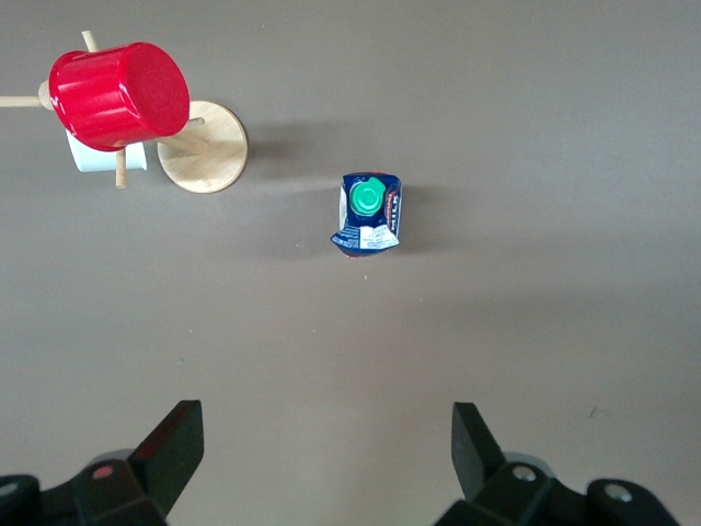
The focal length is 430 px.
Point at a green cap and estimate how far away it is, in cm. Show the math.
Location: (368, 192)
Edges: (368, 180), (368, 215)
Size in the image = 215 - 180 = 35 px
Real size: about 3.3 cm
Depth = focal length * real size / size in the image = 430 * 3.3 / 35 = 40.5 cm
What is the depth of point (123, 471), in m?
0.11
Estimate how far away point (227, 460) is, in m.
0.66
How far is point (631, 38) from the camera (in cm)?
55.4
